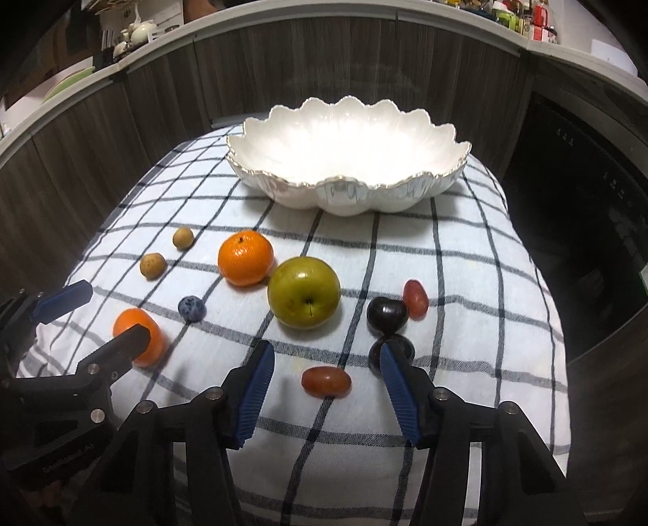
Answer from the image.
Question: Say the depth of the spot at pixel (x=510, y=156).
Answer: 54.6 cm.

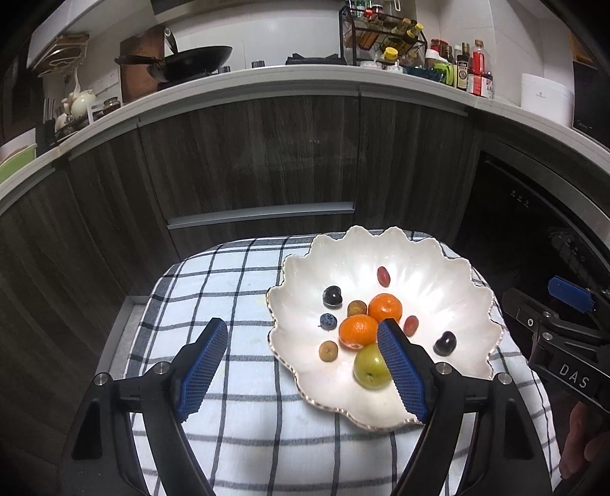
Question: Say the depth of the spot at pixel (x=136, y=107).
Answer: 39.3 cm.

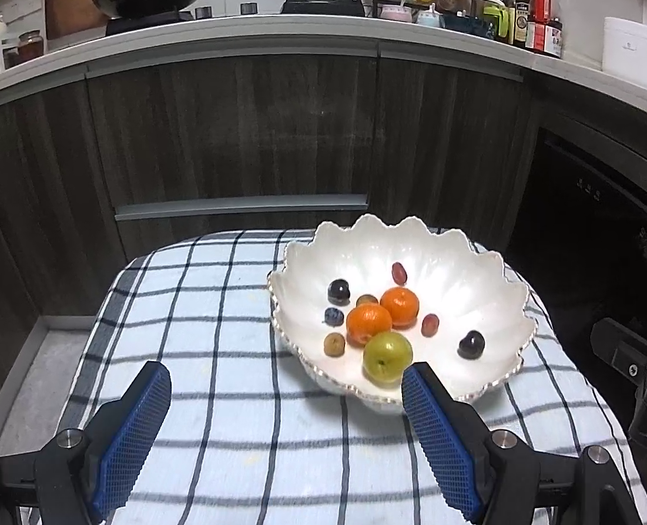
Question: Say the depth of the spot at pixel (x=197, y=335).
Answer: 37.6 cm.

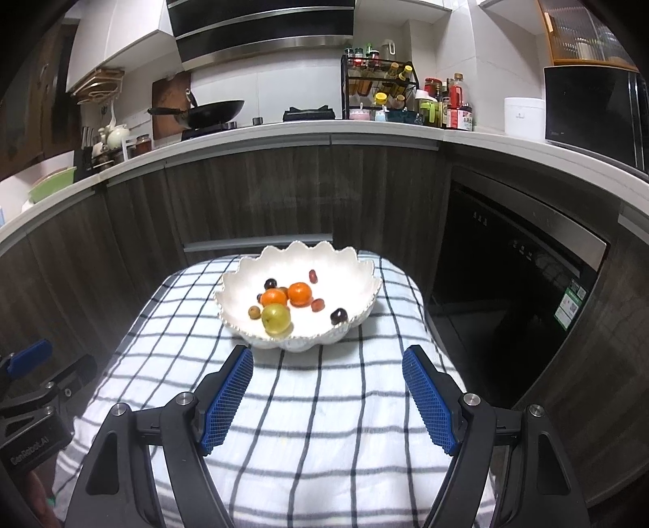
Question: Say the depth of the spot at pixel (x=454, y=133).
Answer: 58.4 cm.

